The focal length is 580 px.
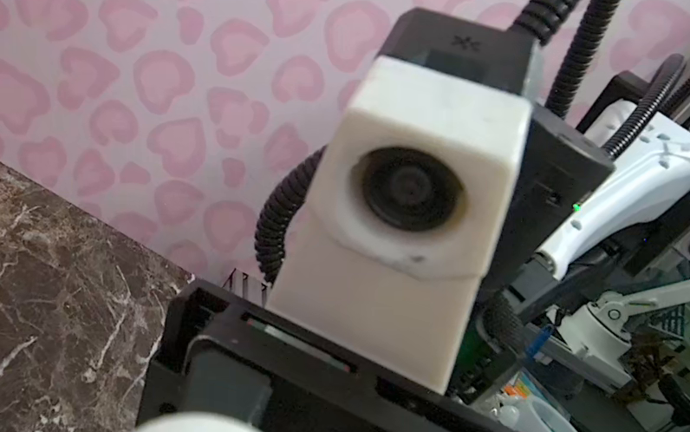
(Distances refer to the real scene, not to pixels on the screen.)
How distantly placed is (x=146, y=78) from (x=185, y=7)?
0.289ft

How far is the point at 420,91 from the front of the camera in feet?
0.384

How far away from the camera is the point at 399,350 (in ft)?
0.516

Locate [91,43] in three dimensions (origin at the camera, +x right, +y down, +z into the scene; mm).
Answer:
(-287, -184, 613)

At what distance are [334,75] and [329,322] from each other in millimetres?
552

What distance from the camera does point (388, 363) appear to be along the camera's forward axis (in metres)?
0.161

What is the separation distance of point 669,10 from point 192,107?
0.507m

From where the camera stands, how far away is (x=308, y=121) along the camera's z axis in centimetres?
70.1

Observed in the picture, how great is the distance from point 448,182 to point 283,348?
0.198 ft

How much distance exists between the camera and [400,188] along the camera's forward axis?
0.126 meters

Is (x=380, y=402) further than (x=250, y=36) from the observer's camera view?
No

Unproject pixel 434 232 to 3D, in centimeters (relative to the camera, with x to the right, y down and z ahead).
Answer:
(1.7, 0.3, 12.9)

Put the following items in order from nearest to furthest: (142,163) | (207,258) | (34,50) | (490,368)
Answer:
(490,368), (34,50), (142,163), (207,258)

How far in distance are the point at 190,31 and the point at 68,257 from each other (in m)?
0.270

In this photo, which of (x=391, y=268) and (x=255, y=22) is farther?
(x=255, y=22)

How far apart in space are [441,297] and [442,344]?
0.050ft

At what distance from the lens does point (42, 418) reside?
0.405 m

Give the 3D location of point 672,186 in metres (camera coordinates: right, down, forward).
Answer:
(0.185, -0.017, 0.414)

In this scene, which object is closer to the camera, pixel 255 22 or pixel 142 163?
pixel 255 22

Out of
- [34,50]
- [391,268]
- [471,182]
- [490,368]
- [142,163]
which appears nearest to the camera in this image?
[471,182]

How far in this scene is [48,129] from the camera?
25.39 inches

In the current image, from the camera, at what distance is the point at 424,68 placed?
12.0cm

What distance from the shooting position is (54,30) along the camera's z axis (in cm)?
59.9
